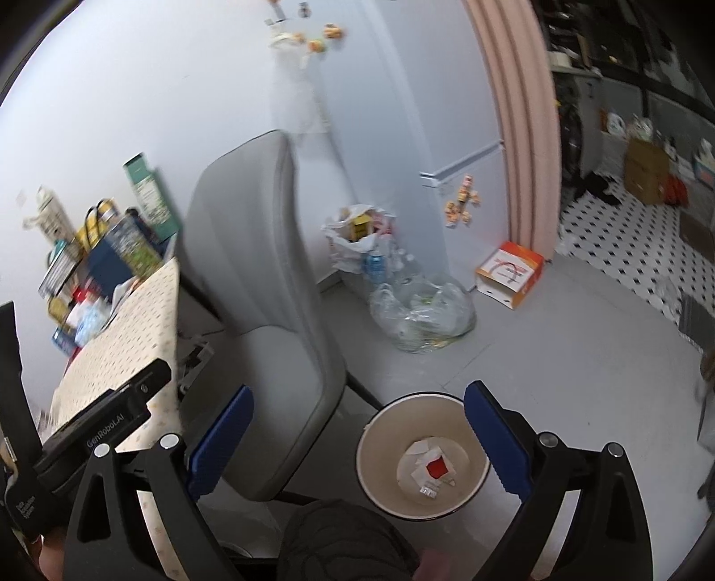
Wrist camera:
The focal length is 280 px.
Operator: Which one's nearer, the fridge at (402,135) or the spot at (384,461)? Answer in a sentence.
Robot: Of the fridge at (402,135) and the spot at (384,461), the lower depth value goes to the spot at (384,461).
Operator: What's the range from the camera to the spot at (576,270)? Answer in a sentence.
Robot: The spot at (576,270) has a depth from the camera of 100.1 cm.
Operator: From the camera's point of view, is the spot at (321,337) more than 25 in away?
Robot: No.
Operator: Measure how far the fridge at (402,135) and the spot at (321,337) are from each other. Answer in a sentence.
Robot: Between the fridge at (402,135) and the spot at (321,337), the distance is 64.8 cm.
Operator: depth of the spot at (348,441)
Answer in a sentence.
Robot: The spot at (348,441) has a depth from the camera of 88.0 cm.
